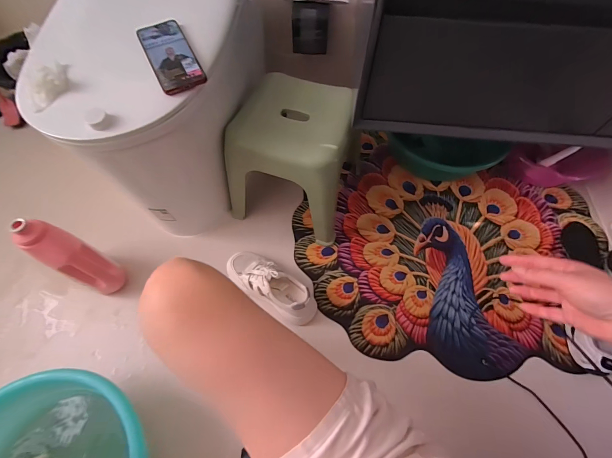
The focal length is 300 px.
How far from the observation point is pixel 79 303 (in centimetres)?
80.2

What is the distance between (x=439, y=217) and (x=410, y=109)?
14.87 inches

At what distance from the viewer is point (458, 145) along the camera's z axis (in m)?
1.001

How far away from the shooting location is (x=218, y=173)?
789mm

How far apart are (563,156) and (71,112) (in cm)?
121.3

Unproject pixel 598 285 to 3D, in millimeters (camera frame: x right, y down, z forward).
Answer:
(299, 58, 308)

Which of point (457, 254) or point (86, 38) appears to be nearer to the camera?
point (86, 38)

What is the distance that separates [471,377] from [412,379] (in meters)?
0.136

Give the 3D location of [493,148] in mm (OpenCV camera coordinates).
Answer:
(582, -249, 931)

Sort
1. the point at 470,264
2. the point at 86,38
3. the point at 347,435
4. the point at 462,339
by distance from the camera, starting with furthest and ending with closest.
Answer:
1. the point at 470,264
2. the point at 462,339
3. the point at 86,38
4. the point at 347,435

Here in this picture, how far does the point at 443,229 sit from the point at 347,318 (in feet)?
1.288

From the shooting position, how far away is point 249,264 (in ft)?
2.530

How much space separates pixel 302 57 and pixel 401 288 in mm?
782

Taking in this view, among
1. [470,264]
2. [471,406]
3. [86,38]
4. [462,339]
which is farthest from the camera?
[470,264]

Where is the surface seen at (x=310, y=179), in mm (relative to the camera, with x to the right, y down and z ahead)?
(10, -105, 635)

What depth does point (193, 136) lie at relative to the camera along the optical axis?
26.49 inches

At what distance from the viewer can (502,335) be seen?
0.741m

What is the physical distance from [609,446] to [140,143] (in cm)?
114.9

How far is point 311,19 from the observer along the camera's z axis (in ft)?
2.912

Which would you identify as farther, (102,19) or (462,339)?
(462,339)

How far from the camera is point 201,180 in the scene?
2.547 feet

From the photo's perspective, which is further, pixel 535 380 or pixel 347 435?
pixel 535 380

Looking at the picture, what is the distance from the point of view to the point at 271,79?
77.3 centimetres
